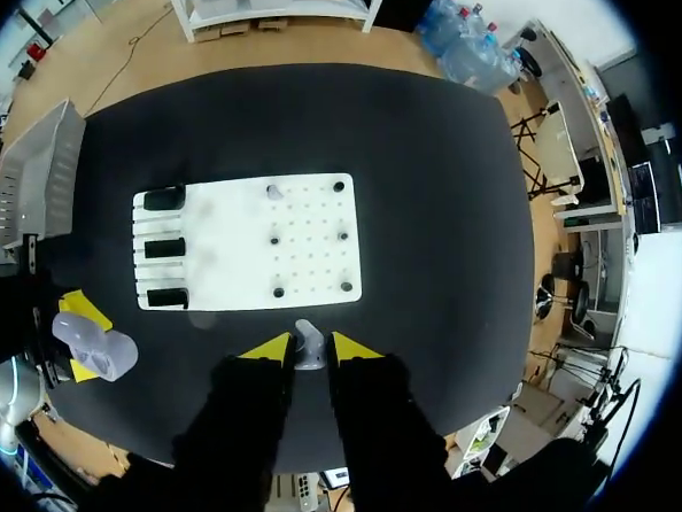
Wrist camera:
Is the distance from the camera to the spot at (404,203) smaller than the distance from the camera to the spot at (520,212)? Yes.
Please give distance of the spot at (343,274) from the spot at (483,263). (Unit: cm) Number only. 23.9
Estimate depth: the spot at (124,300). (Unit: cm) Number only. 23.5
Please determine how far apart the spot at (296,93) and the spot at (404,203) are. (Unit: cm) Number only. 21.8
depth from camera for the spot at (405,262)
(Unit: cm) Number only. 31.8
